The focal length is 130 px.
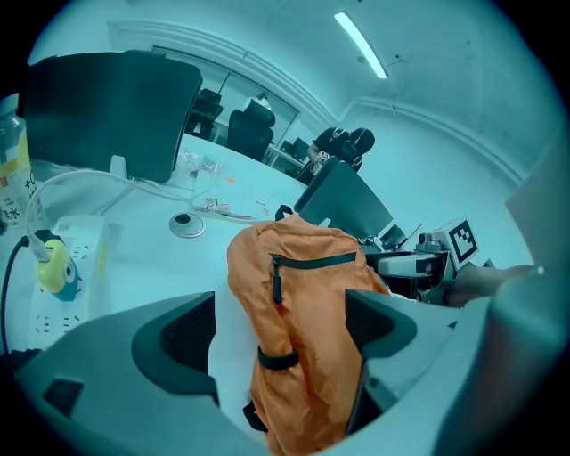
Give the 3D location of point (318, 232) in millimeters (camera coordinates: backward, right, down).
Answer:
(-216, 55, 6)

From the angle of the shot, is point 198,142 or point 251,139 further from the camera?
point 251,139

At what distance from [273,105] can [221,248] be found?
11.401 feet

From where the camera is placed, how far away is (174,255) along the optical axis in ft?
0.556

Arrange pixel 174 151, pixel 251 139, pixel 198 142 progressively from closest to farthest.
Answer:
1. pixel 174 151
2. pixel 198 142
3. pixel 251 139

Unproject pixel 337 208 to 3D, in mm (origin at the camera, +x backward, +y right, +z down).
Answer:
(-508, 206, -77)

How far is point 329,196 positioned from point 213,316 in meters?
0.449

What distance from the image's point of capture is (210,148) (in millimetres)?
573

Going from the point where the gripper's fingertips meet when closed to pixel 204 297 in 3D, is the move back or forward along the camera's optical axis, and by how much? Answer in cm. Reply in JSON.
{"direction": "back", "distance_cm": 3.0}

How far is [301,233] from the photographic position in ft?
0.657

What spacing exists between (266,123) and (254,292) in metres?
1.425

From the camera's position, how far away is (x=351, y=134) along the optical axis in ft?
2.469

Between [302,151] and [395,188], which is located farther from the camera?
[302,151]

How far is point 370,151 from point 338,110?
4.179 ft

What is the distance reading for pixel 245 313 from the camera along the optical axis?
0.170 metres

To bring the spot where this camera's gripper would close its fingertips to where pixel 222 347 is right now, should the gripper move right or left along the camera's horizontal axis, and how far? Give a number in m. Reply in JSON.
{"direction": "left", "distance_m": 0.082}

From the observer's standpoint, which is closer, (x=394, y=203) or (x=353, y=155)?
(x=353, y=155)

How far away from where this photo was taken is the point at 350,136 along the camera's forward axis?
75.0 cm

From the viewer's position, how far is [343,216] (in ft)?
1.848

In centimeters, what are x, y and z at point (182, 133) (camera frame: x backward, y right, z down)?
(-19.9, -20.7, -19.3)

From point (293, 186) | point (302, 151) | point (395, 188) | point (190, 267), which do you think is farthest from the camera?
point (302, 151)

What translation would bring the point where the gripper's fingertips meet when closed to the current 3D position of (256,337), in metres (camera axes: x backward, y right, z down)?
(-0.041, -0.047, 0.095)

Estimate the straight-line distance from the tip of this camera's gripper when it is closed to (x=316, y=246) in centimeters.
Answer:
10.1

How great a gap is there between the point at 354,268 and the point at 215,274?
0.218m

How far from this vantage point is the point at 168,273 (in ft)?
0.481

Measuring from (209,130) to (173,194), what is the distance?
2.333 metres

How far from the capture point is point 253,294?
0.116 m
